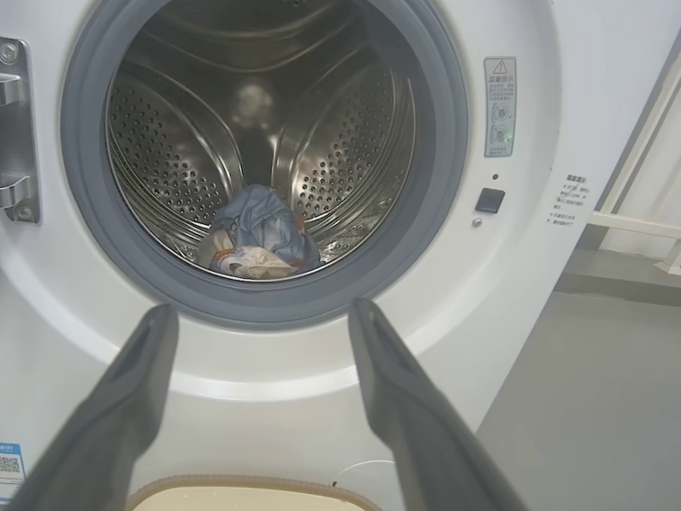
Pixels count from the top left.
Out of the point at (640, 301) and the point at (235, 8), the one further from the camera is the point at (640, 301).
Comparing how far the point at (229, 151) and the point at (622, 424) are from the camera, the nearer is the point at (229, 151).
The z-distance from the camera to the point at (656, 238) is 159.7 cm.
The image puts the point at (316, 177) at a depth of 72.3 cm.
